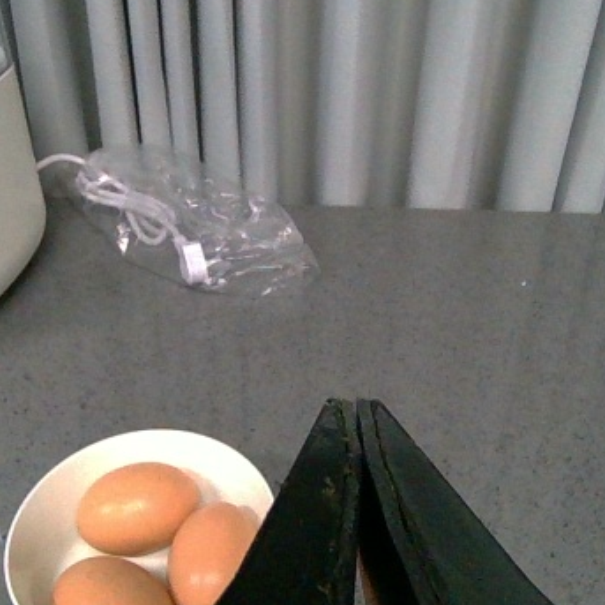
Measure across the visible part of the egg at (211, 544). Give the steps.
Real span ≈ 4.8 cm
Endpoints: (175, 599), (236, 507)
Span in the image = √((236 − 175)² + (599 − 507)²) = 110 px
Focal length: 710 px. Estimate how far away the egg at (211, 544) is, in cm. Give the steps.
Distance from the camera = focal length × real span ÷ span in the image = 710 × 4.8 ÷ 110 = 31.0 cm
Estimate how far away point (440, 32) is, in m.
0.631
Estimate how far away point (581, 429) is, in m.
0.431
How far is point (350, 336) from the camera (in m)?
0.513
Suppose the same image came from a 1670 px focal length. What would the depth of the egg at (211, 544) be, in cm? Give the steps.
Distance from the camera = focal length × real span ÷ span in the image = 1670 × 4.8 ÷ 110 = 72.9 cm
